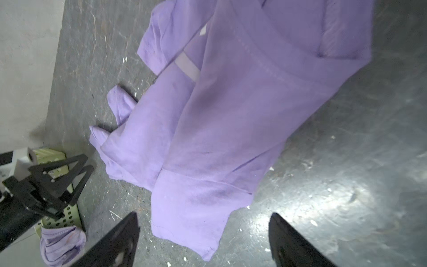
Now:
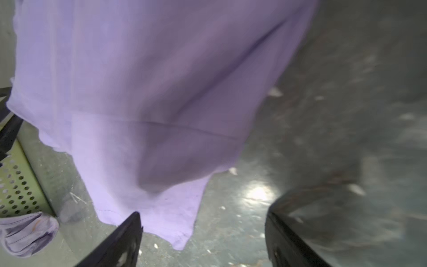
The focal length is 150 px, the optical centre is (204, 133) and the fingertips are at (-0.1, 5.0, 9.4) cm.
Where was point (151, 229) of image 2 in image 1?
[188, 243]
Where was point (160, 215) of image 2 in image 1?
[199, 232]
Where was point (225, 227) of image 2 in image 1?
[241, 243]
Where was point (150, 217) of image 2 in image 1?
[192, 234]
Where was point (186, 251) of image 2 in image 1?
[210, 263]
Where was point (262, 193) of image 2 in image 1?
[265, 221]
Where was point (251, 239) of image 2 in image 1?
[259, 252]
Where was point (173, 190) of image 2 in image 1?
[208, 216]
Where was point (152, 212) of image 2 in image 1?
[194, 230]
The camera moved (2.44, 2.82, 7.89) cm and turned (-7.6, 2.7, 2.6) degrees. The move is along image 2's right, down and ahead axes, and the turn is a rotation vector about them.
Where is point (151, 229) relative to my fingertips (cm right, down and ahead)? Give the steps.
Match in image 1: (188, 243)
Lens distortion: small
Corrected for the turn = (188, 243) rotated by (7.6, -2.7, -2.6) degrees = (187, 216)
Parallax in x = 187 - 151 = 36 px
Pixels from centre = 187 - 204 = -17 px
Depth = (focal length · move right - pixels from centre · move ahead) / parallax = (150 · 2.44 - (-17) · 7.89) / 36 = (366 - (-134.13)) / 36 = 500.13 / 36 = 13.9 cm
Right of the camera ≈ -4.9 cm
Down from the camera ≈ 8.3 cm
From the fingertips = (right, down, depth) - fingertips = (-4.9, 8.3, 13.9) - (-0.1, 5.0, 9.4) = (-4.8, 3.3, 4.5) cm
Would closing now pinch that exact spot? no
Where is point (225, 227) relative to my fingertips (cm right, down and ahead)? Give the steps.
Match in image 1: (241, 243)
Lens distortion: small, but non-square pixels can throw off triangulation
Depth ≈ 11.6 cm
Right of the camera ≈ 1.6 cm
Down from the camera ≈ 6.8 cm
From the fingertips = (right, down, depth) - fingertips = (1.6, 6.8, 11.6) - (-0.1, 5.0, 9.4) = (1.7, 1.8, 2.2) cm
Would closing now pinch that exact spot? no
